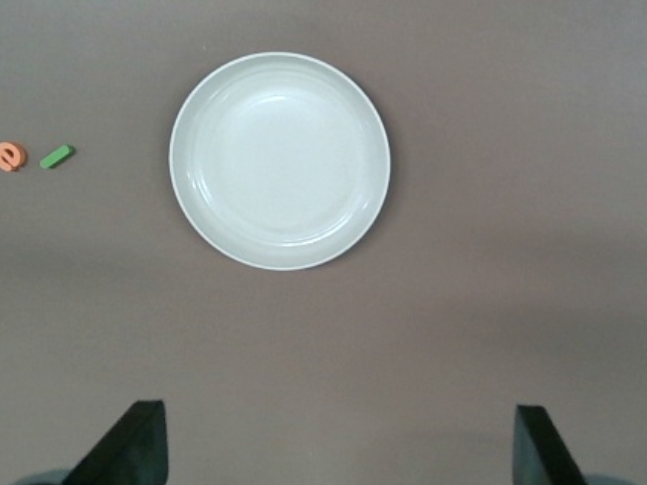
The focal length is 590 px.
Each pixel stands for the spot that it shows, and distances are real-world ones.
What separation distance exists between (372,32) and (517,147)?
0.563ft

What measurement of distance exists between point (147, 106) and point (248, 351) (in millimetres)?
258

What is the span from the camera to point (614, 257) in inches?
21.89

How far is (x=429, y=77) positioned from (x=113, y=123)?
29.6cm

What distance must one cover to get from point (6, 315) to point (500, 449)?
0.522 m

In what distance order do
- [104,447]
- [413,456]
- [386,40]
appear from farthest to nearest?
[413,456]
[386,40]
[104,447]

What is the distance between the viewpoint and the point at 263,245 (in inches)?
22.67

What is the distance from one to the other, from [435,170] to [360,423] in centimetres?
27.4

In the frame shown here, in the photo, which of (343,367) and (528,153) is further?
(343,367)

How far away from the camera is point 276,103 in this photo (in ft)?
1.781

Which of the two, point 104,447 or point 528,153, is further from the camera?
point 528,153

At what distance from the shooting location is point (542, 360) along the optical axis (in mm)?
589

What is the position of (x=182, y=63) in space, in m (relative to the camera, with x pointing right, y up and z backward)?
(-0.128, 0.164, -0.546)

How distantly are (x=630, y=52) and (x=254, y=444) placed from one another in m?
0.539

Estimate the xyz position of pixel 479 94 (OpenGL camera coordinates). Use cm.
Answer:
(14.4, 13.7, -52.8)

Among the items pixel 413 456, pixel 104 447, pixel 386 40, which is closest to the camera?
pixel 104 447

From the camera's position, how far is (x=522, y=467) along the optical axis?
140 millimetres

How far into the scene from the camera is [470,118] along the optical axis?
0.535 metres

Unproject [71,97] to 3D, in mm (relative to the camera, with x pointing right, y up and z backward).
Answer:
(-232, 135, -564)

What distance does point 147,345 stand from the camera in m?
0.625

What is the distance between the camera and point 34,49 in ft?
1.821

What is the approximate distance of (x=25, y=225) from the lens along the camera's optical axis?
1.976ft

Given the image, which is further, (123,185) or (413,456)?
(413,456)
